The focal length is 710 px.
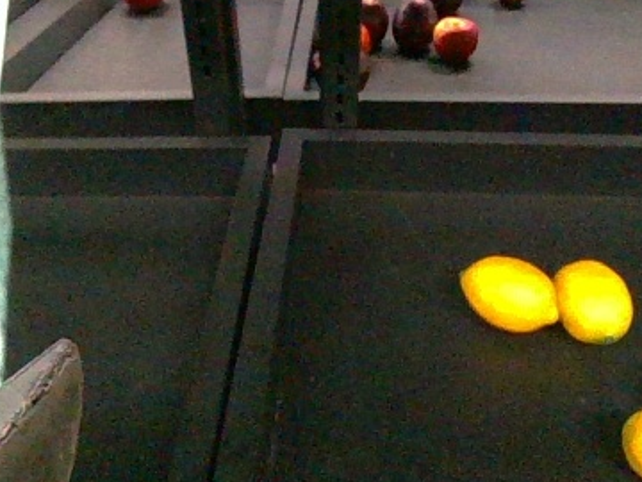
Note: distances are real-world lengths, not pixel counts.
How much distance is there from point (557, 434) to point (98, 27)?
1.119m

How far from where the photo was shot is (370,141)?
0.842 metres

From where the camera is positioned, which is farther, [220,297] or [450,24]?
[450,24]

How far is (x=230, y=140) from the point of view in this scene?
86.5cm

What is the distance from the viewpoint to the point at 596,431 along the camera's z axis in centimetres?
57.8

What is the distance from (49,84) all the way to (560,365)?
0.888 m

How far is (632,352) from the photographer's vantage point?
0.643 metres

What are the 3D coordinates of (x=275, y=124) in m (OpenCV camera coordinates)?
(-0.063, -0.162, 0.976)

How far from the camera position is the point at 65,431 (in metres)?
0.091

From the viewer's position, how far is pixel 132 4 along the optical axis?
4.578 feet

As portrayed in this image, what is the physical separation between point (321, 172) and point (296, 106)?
137 millimetres

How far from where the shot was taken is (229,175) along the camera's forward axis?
0.863m

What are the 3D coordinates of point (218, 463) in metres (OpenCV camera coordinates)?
(-0.072, 0.155, 0.502)

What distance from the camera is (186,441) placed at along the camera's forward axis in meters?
0.520

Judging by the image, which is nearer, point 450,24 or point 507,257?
point 507,257

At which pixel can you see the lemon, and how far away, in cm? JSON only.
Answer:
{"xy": [598, 300], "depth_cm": 64.7}

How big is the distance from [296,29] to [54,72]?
0.423 metres
